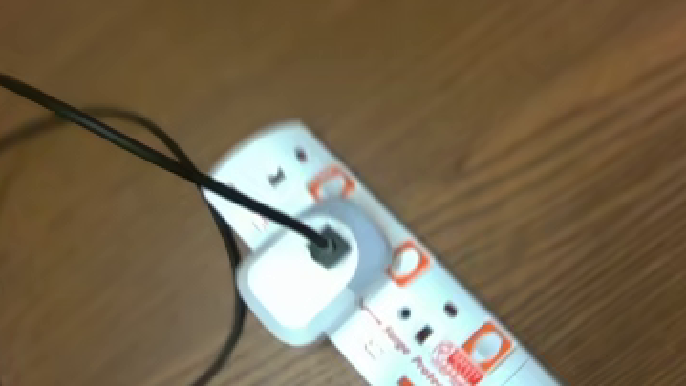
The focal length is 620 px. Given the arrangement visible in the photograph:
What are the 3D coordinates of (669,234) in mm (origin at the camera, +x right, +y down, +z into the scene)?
(160, 20, 317)

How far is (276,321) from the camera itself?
0.904 ft

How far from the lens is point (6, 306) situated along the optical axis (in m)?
0.354

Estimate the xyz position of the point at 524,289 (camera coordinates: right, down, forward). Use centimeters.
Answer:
(9.1, 4.9, 31.9)

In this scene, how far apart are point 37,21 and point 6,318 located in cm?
19.4

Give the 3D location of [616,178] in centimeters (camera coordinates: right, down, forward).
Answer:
(13.8, -0.7, 32.7)

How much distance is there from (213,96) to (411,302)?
17.1 cm

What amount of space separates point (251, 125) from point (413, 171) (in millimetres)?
97

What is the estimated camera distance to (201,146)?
36.1 cm

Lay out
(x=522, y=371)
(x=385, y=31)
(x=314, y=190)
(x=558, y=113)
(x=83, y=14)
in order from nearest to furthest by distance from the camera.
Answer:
(x=522, y=371) < (x=314, y=190) < (x=558, y=113) < (x=385, y=31) < (x=83, y=14)

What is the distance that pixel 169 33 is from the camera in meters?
0.383

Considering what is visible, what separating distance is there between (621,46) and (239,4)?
0.717ft

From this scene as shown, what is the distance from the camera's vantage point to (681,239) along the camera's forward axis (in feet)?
1.035

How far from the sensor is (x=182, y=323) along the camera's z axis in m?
0.337

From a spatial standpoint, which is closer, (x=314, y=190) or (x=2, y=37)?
(x=314, y=190)

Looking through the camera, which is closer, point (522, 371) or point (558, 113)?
point (522, 371)

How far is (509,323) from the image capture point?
316 millimetres

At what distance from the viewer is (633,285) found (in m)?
0.313

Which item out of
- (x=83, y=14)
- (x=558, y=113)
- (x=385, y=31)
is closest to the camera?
(x=558, y=113)

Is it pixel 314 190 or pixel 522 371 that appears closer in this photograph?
pixel 522 371

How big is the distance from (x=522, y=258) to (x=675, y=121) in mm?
105

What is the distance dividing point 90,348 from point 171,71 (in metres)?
0.171

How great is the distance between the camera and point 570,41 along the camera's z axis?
1.140ft
